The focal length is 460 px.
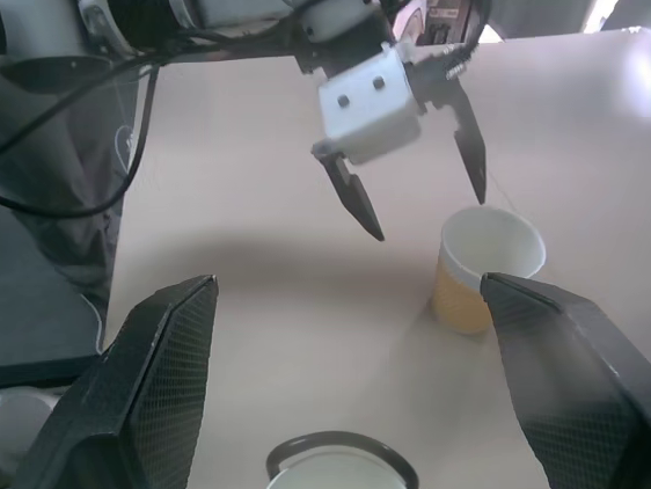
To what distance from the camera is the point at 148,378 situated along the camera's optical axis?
0.207 feet

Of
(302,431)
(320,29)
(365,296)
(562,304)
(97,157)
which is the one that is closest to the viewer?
(562,304)

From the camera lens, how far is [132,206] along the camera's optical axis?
1.486 feet

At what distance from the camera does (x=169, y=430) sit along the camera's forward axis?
0.069 meters

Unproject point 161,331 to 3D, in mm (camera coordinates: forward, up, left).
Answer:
(71, -14, 26)

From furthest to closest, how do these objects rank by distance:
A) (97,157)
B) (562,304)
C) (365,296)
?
(97,157), (365,296), (562,304)

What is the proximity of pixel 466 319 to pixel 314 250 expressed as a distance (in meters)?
0.143

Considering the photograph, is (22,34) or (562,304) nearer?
(562,304)

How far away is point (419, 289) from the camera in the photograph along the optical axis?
15.60 inches

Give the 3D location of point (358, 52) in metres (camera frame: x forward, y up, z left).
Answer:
(0.259, 0.108, -0.018)

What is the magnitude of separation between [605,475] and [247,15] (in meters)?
0.267

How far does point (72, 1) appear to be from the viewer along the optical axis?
265mm

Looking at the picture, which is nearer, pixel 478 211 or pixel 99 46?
pixel 99 46

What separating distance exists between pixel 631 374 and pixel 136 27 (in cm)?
30.2

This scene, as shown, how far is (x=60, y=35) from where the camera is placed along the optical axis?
268mm

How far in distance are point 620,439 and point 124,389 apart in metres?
0.067

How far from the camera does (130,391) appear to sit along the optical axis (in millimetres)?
60

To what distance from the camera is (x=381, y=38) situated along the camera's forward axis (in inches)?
10.02

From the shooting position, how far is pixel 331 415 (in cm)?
32.3

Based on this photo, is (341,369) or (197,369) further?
(341,369)

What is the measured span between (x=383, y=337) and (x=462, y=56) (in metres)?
0.211

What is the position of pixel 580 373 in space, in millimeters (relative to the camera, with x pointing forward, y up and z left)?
(70, -20, -38)
